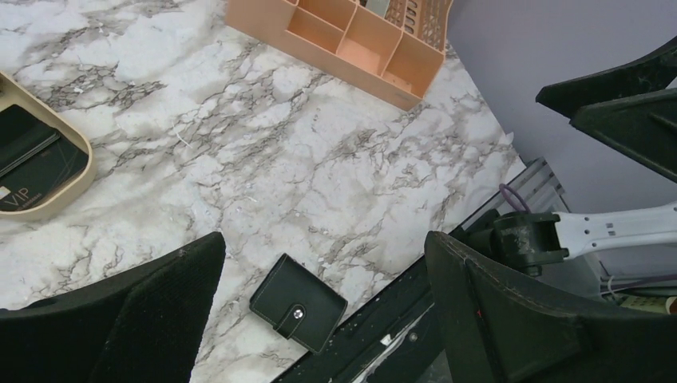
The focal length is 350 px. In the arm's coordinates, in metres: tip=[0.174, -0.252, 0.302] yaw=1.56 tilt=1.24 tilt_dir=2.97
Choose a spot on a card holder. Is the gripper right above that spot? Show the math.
Card holder: pixel (297, 303)
Going straight down, the gripper lands at: (226, 285)
Offset right in the picture ≈ 0.080 m
Offset up in the picture ≈ -0.019 m
Picture right, in the arm's axes = (cos(yaw), sin(yaw)) = (cos(1.56), sin(1.56)) = (0.011, 1.000)
Picture up, in the arm's axes = (-sin(yaw), cos(yaw)) = (-1.000, 0.011)
Move = offset right · picture right + offset up · picture up = 0.080 · (0.011, 1.000) + (-0.019) · (-1.000, 0.011) = (0.020, 0.080) m
New position = tip + move = (0.174, -0.252) + (0.020, 0.080) = (0.194, -0.172) m
Distance to move = √(0.020² + 0.080²) = 0.082 m
Lined up (within 0.02 m)? 0.082 ≥ 0.02, so no
